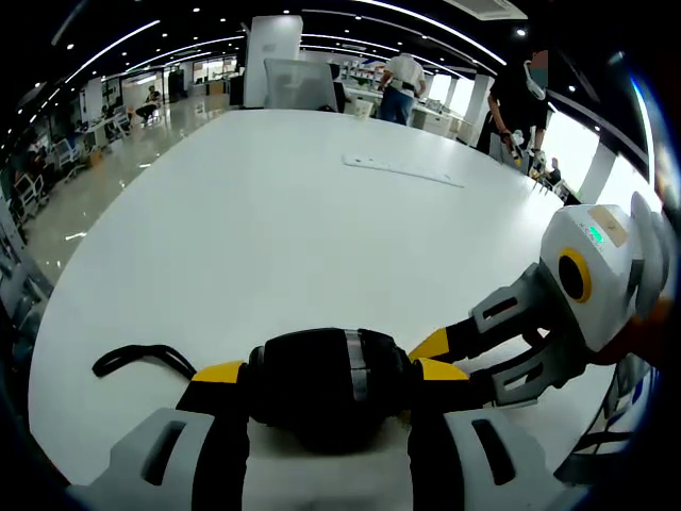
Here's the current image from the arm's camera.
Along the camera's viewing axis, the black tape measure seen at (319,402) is 7.3 centimetres out.
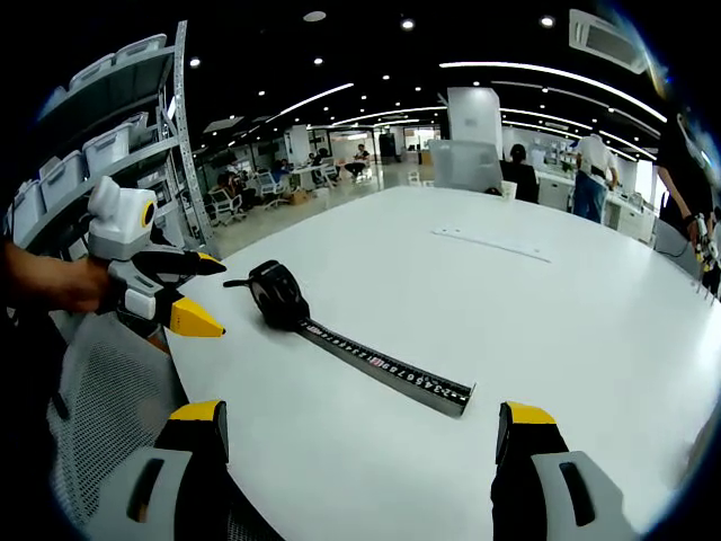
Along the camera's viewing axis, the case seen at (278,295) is 28.8 centimetres out.
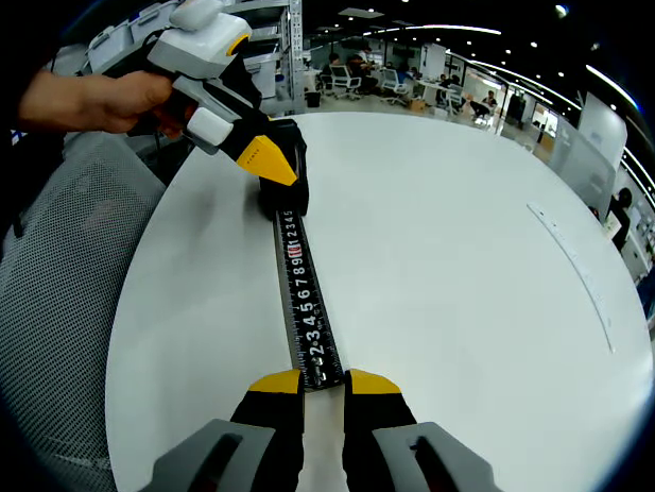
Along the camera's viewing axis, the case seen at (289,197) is 20.2 centimetres out.
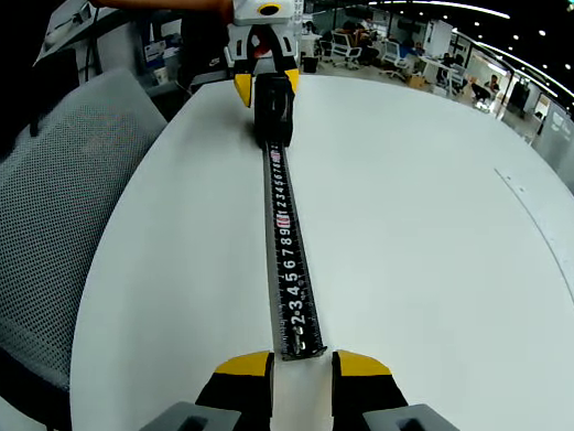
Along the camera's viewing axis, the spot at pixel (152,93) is 91.1 centimetres out.
